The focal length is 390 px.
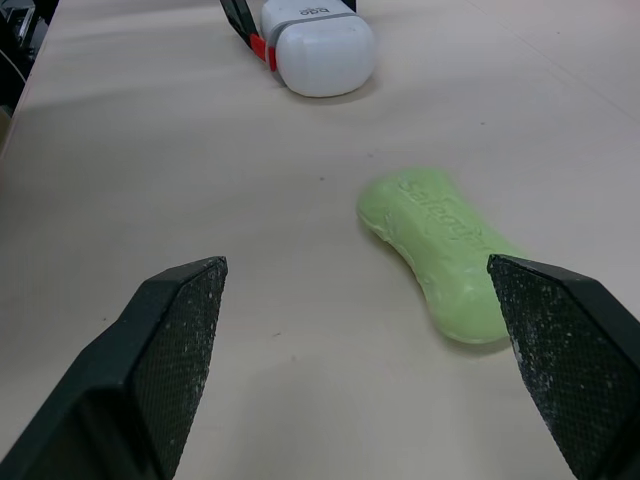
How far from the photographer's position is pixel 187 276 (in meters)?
0.079

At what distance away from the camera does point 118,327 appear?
6.4 cm

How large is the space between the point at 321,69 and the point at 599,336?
0.231 meters

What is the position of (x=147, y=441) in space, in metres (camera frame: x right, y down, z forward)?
(-0.027, 0.031, 0.060)

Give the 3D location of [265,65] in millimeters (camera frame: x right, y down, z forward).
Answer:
(-43, -135, 297)

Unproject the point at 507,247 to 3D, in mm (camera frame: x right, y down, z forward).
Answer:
(73, 2, 154)

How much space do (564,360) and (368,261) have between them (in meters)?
0.115

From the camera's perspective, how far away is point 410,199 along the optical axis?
170 mm

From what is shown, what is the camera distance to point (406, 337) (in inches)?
6.16

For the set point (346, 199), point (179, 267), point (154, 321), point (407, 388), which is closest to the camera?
point (154, 321)

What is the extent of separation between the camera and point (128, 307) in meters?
0.068

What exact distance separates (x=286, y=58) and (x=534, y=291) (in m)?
0.227

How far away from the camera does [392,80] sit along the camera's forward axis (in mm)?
279

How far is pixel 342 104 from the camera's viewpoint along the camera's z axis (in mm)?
263

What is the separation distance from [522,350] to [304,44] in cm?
22.3

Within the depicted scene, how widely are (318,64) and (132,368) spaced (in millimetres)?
235

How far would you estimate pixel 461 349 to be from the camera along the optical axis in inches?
5.98

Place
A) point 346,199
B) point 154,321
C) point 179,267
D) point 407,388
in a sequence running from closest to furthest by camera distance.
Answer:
point 154,321 < point 179,267 < point 407,388 < point 346,199

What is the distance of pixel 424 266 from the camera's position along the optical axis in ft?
0.518

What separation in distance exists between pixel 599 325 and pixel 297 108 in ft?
0.761

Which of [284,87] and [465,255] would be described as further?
[284,87]

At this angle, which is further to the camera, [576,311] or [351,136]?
[351,136]
